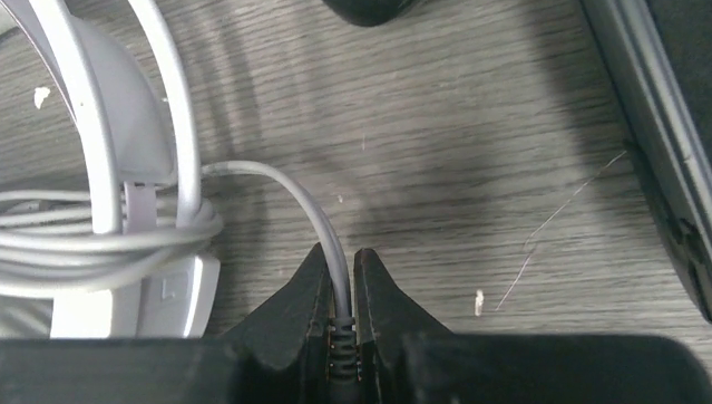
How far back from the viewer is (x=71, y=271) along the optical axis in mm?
103

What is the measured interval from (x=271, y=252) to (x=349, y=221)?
1.29 inches

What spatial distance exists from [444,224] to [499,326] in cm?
3.6

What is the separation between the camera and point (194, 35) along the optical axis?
16.3cm

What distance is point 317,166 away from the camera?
15.9 cm

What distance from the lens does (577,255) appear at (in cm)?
13.7

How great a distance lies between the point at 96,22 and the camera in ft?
0.575

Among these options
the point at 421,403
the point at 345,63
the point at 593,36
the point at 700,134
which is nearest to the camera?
the point at 421,403

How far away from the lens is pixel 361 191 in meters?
0.155

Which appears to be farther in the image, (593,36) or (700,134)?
(593,36)

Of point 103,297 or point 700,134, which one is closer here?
point 700,134

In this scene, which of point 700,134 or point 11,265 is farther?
point 11,265

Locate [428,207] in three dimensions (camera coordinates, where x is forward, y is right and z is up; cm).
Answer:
(14.9, 2.2, -0.2)

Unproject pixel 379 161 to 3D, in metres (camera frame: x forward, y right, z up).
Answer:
(0.151, 0.007, 0.013)

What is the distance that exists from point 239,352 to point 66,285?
0.268 feet

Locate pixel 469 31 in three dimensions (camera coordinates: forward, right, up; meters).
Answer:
(0.135, 0.032, 0.048)

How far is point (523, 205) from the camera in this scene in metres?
0.140

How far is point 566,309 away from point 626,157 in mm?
47

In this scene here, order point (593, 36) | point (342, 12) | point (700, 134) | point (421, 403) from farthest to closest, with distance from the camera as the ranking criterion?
1. point (342, 12)
2. point (593, 36)
3. point (700, 134)
4. point (421, 403)

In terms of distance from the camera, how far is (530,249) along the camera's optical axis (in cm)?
14.2

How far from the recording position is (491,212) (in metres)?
0.143

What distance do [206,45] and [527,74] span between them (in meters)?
0.104

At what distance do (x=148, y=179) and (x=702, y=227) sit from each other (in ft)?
0.376
